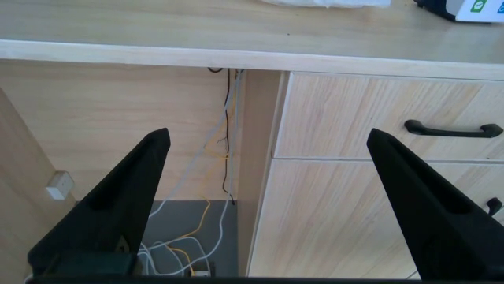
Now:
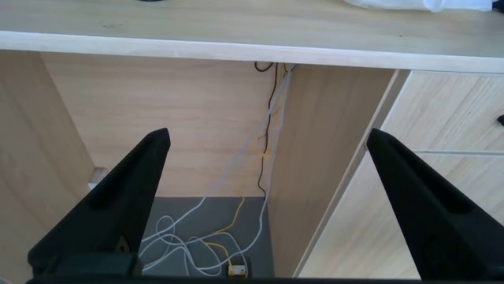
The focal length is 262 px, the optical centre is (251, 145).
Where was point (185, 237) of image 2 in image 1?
[149, 242]
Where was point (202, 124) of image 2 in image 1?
[161, 126]
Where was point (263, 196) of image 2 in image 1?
[229, 199]
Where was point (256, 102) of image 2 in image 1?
[214, 103]
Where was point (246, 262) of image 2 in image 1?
[209, 267]
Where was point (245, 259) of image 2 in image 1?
[209, 264]
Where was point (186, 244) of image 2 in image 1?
[149, 249]
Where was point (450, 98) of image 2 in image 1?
[345, 101]
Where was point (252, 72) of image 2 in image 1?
[206, 74]
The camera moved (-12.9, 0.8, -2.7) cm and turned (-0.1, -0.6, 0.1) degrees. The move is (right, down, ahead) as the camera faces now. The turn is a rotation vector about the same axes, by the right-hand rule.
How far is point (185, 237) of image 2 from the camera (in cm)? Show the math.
Same point in image 1: (149, 242)
Lens distortion: small
Corrected for the turn = (149, 242) rotated by (0.1, 0.6, -0.1) degrees = (152, 241)
Parallax in x = 152 - 185 = -33 px
Pixels from centre = 152 - 251 = -99 px
Depth = (focal length * move right - pixels from centre * move ahead) / parallax = (262 * (-12.9) - (-99) * (-2.7)) / (-33) = (-3379.8 - 267.3) / (-33) = -3647.1 / (-33) = 110.5 cm
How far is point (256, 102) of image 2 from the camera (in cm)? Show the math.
Same point in image 1: (214, 103)
Lens distortion: small
Corrected for the turn = (214, 103) rotated by (0.1, 0.6, -0.1) degrees = (217, 103)
Parallax in x = 217 - 256 = -39 px
Pixels from centre = 217 - 251 = -34 px
Depth = (focal length * move right - pixels from centre * move ahead) / parallax = (262 * (-12.9) - (-34) * (-2.7)) / (-39) = (-3379.8 - 91.8) / (-39) = -3471.6 / (-39) = 89.0 cm
